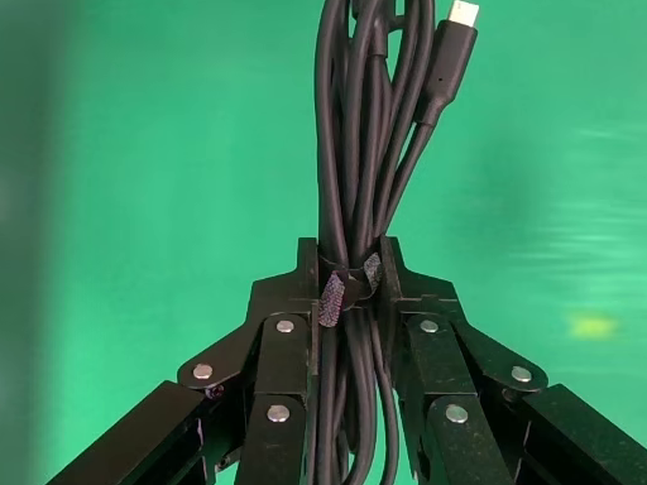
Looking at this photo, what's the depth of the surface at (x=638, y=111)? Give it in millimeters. About 257 mm from the camera.
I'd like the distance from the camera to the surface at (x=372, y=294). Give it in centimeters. About 15.3 cm from the camera.
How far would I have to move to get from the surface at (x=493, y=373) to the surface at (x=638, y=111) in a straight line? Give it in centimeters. Straight line: 20.7 cm.
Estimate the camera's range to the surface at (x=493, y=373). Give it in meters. It's about 0.108 m away.
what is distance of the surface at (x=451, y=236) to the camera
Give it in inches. The surface at (x=451, y=236) sits about 11.9 in away.
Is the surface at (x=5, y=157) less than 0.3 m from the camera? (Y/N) N
